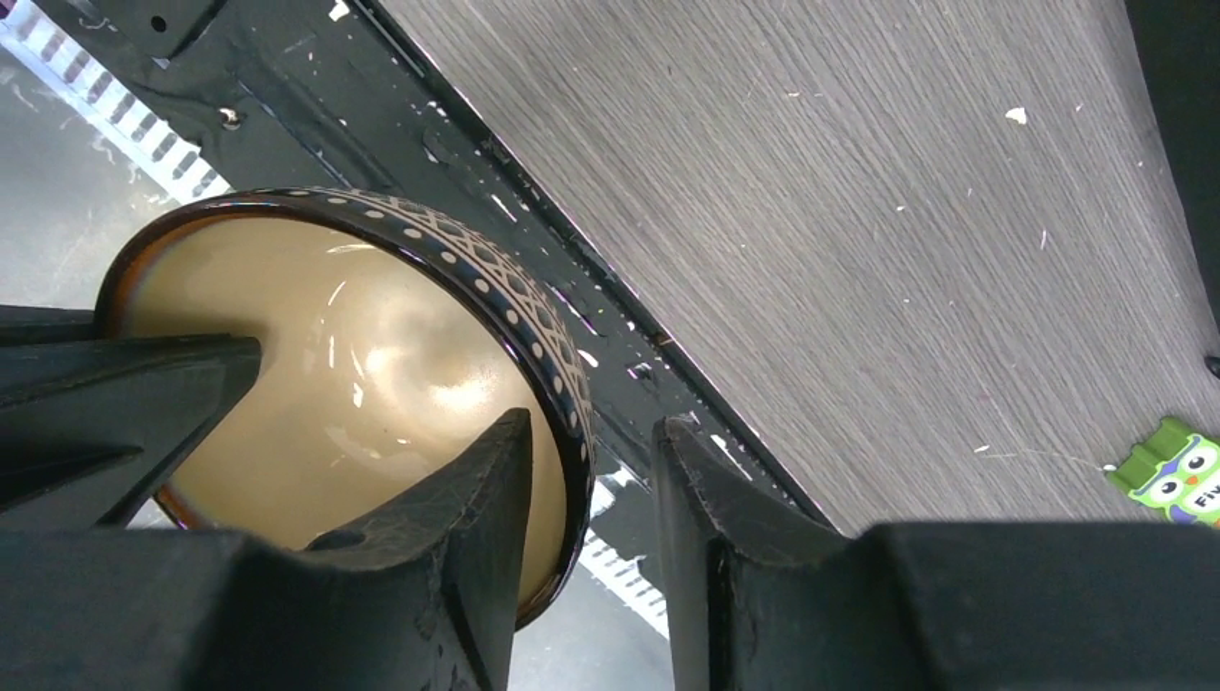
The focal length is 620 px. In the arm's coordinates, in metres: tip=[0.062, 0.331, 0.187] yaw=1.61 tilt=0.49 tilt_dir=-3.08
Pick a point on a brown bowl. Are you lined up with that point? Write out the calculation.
Brown bowl: pixel (400, 317)
Spot straight below the gripper: (589, 428)
Error right in the picture ≈ -0.049 m
Error up in the picture ≈ 0.022 m
Picture right, in the arm's axes = (cos(yaw), sin(yaw)) = (cos(1.61), sin(1.61)) = (-0.039, 0.999)
Picture up, in the arm's axes = (-sin(yaw), cos(yaw)) = (-0.999, -0.039)
Move = error right · picture right + error up · picture up = -0.049 · (-0.039, 0.999) + 0.022 · (-0.999, -0.039) = (-0.020, -0.050) m
Target = tip + move = (0.062, 0.331) + (-0.020, -0.050) = (0.042, 0.281) m
Length of the move = √((-0.020)² + (-0.050)²) = 0.054 m
Lined up (within 0.02 m)? 0.054 ≥ 0.02, so no
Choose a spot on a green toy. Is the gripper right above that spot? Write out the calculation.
Green toy: pixel (1167, 475)
Spot straight below the gripper: (589, 428)
Error right in the picture ≈ 0.320 m
Error up in the picture ≈ -0.121 m
Picture right, in the arm's axes = (cos(yaw), sin(yaw)) = (cos(1.61), sin(1.61)) = (-0.039, 0.999)
Picture up, in the arm's axes = (-sin(yaw), cos(yaw)) = (-0.999, -0.039)
Move = error right · picture right + error up · picture up = 0.320 · (-0.039, 0.999) + (-0.121) · (-0.999, -0.039) = (0.108, 0.324) m
Target = tip + move = (0.062, 0.331) + (0.108, 0.324) = (0.170, 0.655) m
Length of the move = √(0.108² + 0.324²) = 0.342 m
Lined up (within 0.02 m)? 0.342 ≥ 0.02, so no
